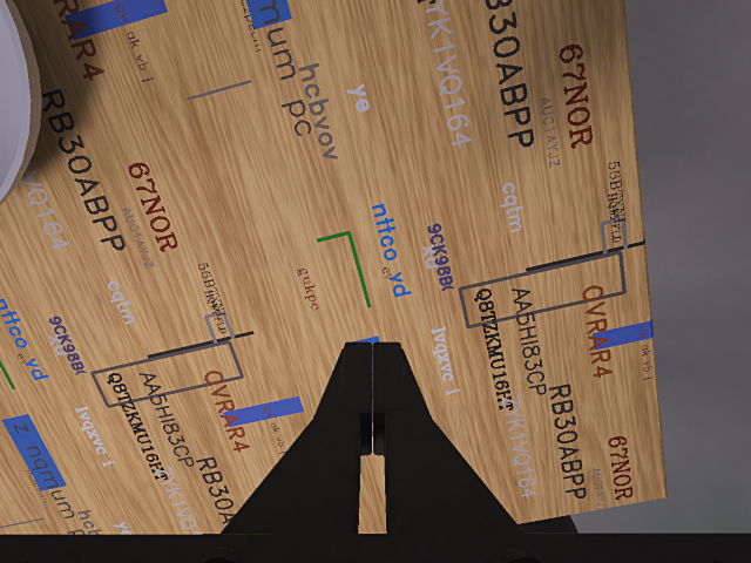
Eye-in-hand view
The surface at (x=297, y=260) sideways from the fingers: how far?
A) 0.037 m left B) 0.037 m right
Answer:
A
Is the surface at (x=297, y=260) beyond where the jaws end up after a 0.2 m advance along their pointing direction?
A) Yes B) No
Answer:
B
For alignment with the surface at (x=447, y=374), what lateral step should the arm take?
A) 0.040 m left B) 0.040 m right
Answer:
B
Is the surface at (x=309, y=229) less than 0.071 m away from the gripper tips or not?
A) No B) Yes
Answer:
A
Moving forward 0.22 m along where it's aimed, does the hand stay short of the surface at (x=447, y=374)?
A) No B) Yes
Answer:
A
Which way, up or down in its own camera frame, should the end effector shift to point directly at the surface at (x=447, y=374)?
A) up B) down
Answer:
B
